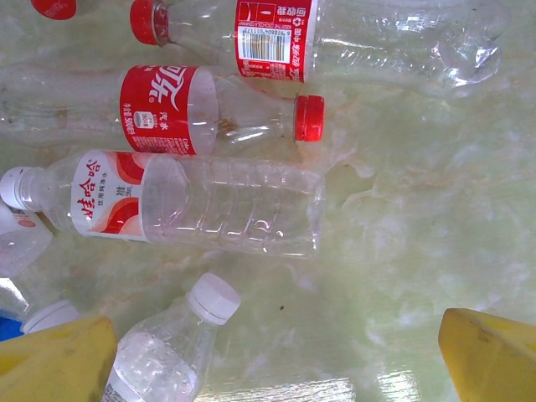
**Give me the in-plane correction for aiming the gripper at the red label at (155, 91).**
7.3 cm left, 5.0 cm up.

**How far ahead along the tool axis is the red cap at (310, 106) from the TCP?**
14.5 cm.

**how far is the red label at (155, 91) in front of gripper along the direction its pointing**
14.2 cm.

**The red cap at (310, 106): left or right of the hand?**
Right.

**Does pointing the jaws straight at the red cap at (310, 106) require an upward or a downward shift in the gripper camera image?**
Up.

